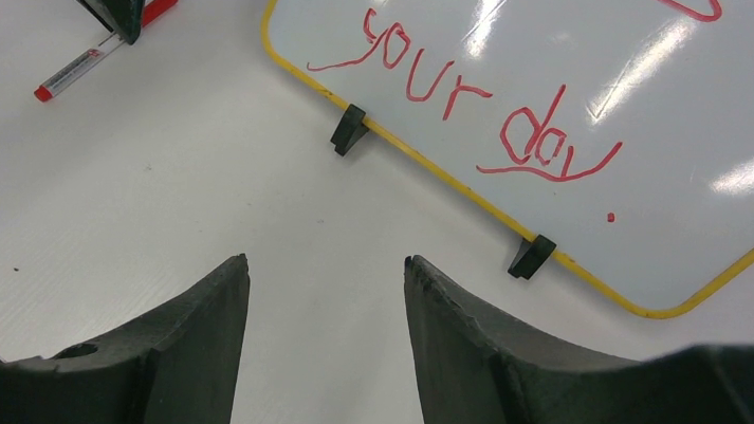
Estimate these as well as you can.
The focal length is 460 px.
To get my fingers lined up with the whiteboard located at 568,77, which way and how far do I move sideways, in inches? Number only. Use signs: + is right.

+5.6

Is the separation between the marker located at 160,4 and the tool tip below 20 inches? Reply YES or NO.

YES

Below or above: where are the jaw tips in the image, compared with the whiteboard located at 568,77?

below

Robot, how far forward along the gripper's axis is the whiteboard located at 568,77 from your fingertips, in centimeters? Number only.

15.2

